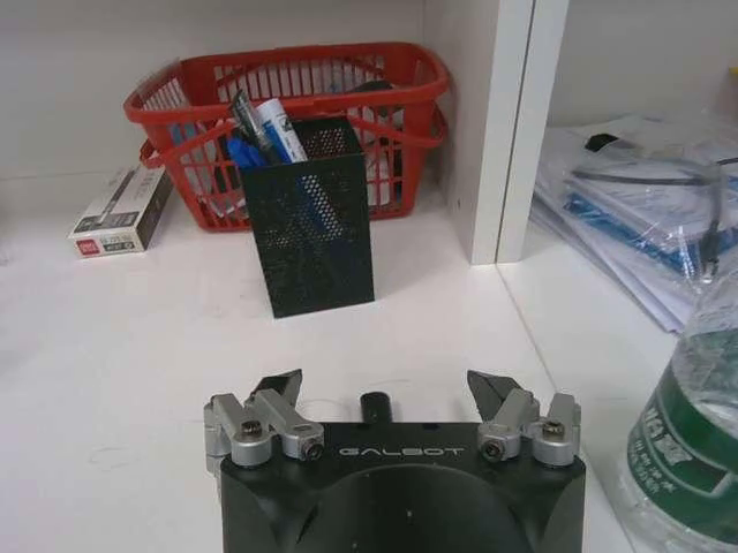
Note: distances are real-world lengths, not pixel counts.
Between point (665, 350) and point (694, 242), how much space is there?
86mm

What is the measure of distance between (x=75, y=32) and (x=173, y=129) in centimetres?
22.2

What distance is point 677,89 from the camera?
51.0cm

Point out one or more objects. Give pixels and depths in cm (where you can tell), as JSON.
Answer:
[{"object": "shelf divider", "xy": [502, 128], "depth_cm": 28.1}, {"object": "black mesh pen holder", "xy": [308, 219]}, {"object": "plastic bottle", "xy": [692, 455], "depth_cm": 15.1}, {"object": "blue pen", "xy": [247, 153], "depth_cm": 23.9}, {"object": "small box", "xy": [119, 210], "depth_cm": 40.2}]

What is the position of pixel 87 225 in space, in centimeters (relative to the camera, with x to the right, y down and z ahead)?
(-23.8, -4.7, 38.5)

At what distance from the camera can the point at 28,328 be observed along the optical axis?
12.55 inches

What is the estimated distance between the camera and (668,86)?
507 mm

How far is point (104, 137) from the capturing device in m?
0.50

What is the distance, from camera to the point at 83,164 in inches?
20.43

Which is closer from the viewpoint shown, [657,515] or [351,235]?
[657,515]

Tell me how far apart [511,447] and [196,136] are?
0.996ft

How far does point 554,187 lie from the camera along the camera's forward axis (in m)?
0.38

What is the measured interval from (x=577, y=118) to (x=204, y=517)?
544mm

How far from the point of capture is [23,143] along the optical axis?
501mm

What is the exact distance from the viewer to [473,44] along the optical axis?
0.29 meters

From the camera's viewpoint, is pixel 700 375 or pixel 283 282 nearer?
pixel 700 375

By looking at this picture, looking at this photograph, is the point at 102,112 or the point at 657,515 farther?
the point at 102,112

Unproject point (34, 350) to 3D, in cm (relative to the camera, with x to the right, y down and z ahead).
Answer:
(-22.2, 4.8, 30.2)
